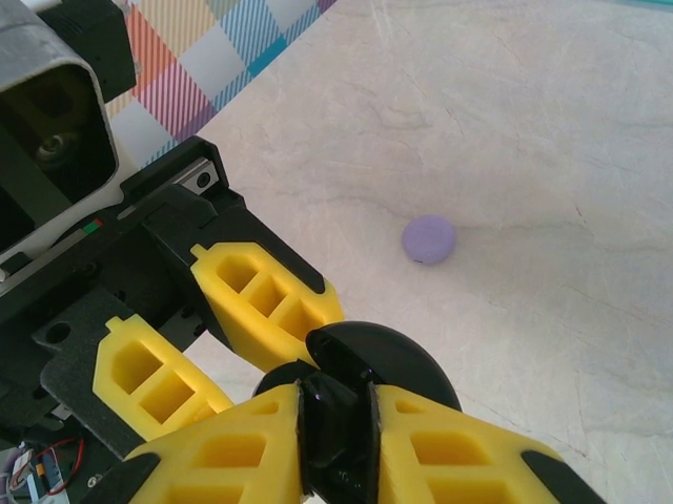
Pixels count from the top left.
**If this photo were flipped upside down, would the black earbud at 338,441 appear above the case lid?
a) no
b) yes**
b)

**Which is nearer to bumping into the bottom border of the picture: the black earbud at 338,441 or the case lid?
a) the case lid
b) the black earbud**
b)

